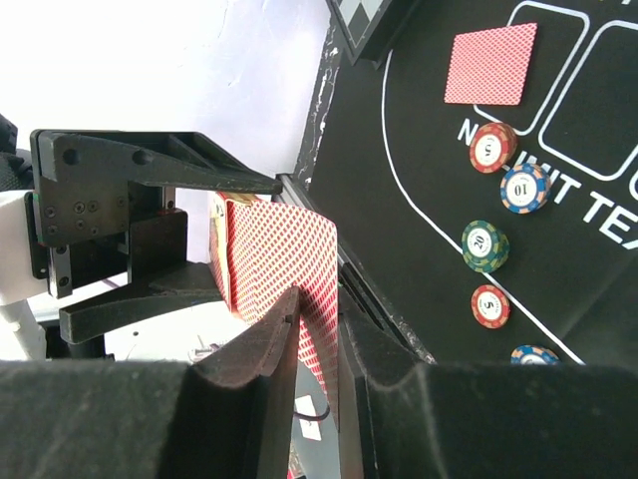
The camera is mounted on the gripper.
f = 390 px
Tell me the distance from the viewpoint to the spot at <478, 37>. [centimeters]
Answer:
36.0 cm, roughly.
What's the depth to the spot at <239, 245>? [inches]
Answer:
About 7.8 in.
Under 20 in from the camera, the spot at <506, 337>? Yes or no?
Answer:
Yes
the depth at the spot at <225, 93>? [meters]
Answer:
0.651 m from the camera.
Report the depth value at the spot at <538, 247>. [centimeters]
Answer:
It's about 32.9 cm away.
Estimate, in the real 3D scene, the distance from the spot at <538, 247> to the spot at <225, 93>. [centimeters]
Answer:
About 53.5 cm.
